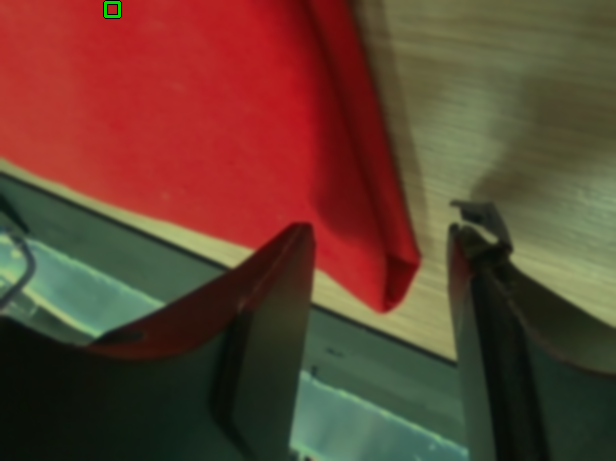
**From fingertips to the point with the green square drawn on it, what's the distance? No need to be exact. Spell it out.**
Eight centimetres.

